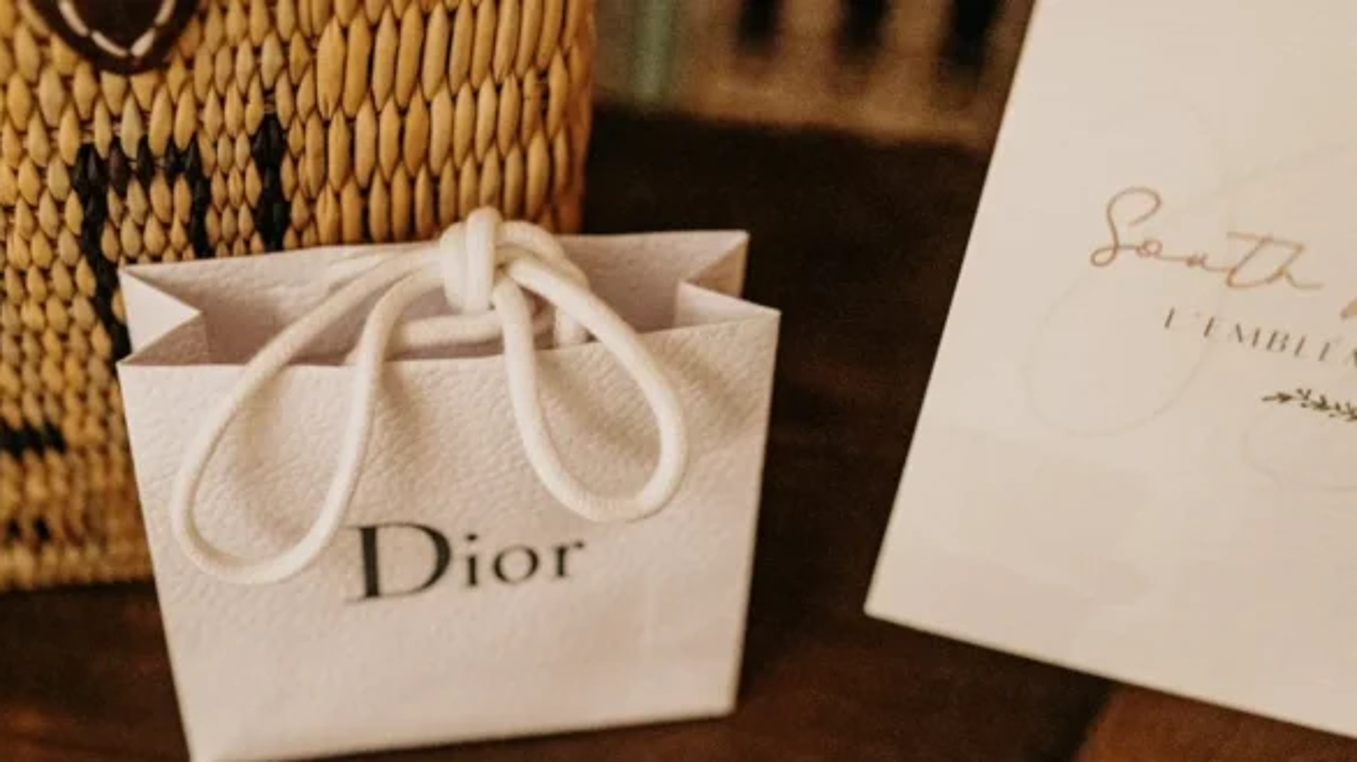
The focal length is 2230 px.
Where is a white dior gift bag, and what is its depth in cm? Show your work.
Pixel: (450, 485)
Endpoints: (149, 526), (765, 438)
Size in pixels = √((765 - 149)² + (526 - 438)²) = 622 px
True size ≈ 14.0 cm
Distance from the camera = focal length × true size / size in pixels = 2230 × 14.0 / 622 = 50.2 cm
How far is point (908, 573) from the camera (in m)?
0.513
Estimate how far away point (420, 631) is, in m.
0.521
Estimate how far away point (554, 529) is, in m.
0.509
